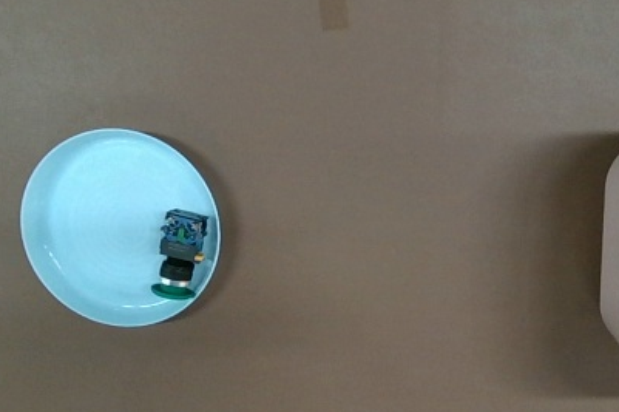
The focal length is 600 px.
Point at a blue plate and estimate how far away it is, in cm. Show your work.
Pixel: (101, 190)
Edges: (22, 228), (218, 228)
Size in the image = 218 - 22 = 196 px
Physical size ≈ 18.6 cm
Depth = focal length × physical size / size in the image = 600 × 18.6 / 196 = 56.9 cm
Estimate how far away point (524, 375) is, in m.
0.59
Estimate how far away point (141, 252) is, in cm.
57.2
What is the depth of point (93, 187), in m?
0.56
